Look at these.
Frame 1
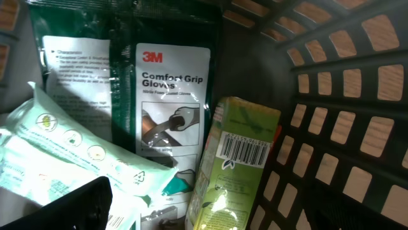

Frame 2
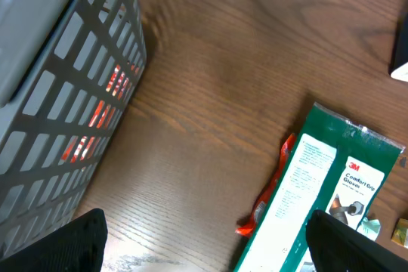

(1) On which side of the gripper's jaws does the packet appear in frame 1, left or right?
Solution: left
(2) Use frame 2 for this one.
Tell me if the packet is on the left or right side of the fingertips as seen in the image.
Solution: right
